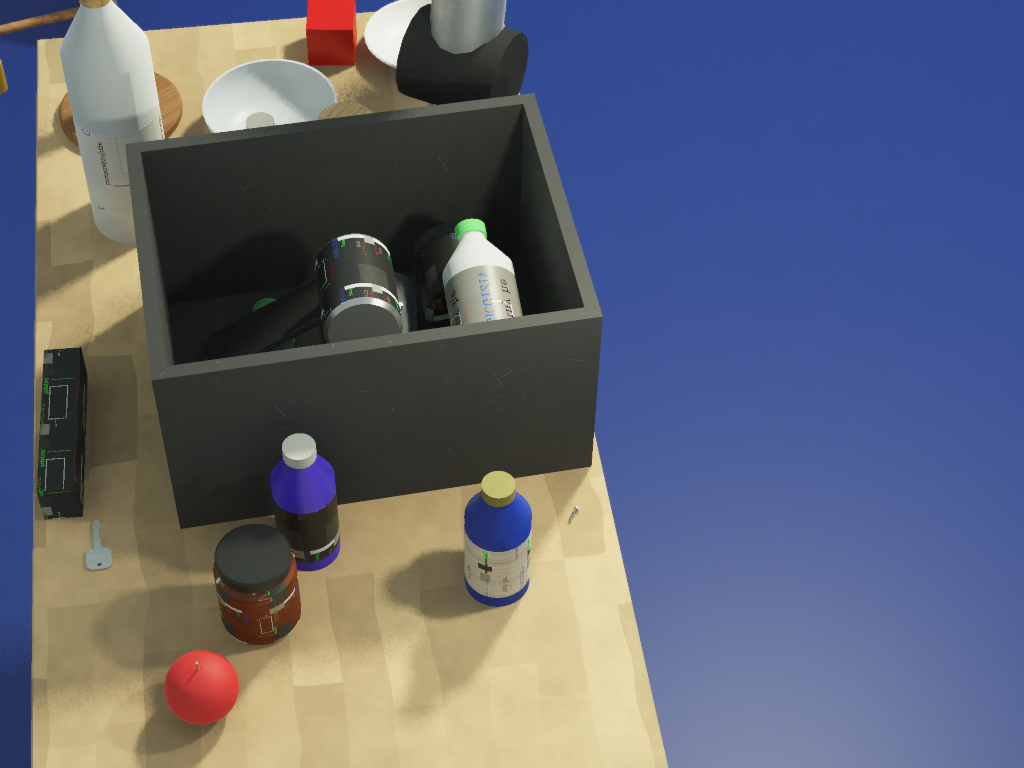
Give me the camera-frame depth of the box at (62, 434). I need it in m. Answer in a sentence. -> Looking through the camera, the box at (62, 434) is about 1.9 m away.
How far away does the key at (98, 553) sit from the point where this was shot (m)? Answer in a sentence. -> The key at (98, 553) sits 1.9 m from the camera.
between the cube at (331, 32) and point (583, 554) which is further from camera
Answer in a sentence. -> Ranking the cube at (331, 32) and point (583, 554) by depth, the farther comes out as the cube at (331, 32).
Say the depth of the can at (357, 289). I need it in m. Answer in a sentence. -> In camera coordinates, the can at (357, 289) has a depth of 1.8 m.
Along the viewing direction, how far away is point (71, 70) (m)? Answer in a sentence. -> The photo places point (71, 70) at a depth of 1.9 m.
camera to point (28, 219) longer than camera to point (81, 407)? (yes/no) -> yes
